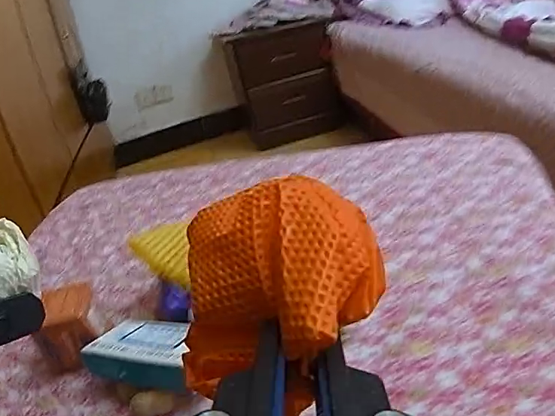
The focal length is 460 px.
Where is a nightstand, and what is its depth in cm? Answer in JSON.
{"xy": [284, 82], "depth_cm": 188.5}
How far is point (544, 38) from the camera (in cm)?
105.0
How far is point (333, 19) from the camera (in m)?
1.883
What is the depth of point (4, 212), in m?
0.798
